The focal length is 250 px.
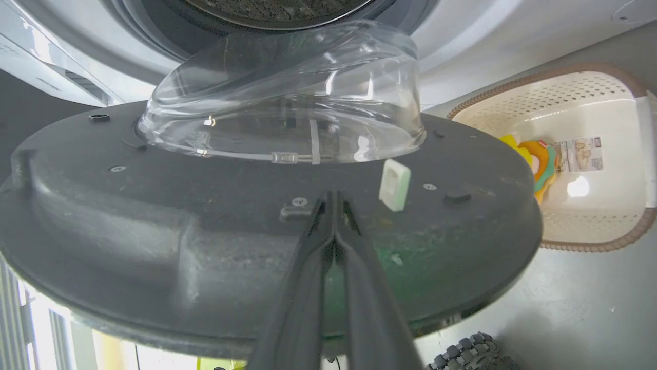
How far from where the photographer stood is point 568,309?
16.87 inches

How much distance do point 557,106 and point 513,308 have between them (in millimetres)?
411

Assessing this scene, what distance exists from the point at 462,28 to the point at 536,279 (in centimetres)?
49.0

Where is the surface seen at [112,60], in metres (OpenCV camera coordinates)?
(-0.266, -0.151, 0.302)

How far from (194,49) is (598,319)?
759 millimetres

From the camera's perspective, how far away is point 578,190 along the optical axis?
0.41 meters

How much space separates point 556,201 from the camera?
43.7 centimetres

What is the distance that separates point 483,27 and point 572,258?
42.9 centimetres

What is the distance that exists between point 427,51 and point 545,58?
193 mm

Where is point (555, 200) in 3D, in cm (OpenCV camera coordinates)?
(41.2, 3.2, 43.8)

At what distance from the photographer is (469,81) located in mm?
443

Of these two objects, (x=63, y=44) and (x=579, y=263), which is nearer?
(x=63, y=44)

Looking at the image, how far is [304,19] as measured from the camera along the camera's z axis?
45.1 cm

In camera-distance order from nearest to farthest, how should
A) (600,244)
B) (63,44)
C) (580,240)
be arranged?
1. (63,44)
2. (600,244)
3. (580,240)

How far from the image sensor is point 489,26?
11.00 inches

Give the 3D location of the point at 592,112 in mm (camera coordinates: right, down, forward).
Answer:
(422, -111, 378)

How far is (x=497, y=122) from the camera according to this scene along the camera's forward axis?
0.48 metres

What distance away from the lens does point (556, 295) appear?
1.468ft

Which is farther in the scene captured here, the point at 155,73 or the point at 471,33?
the point at 155,73

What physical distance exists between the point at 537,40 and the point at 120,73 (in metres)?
0.56

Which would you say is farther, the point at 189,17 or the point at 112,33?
the point at 189,17

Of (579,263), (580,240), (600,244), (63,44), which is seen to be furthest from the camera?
(579,263)

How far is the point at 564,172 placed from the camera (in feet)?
1.39
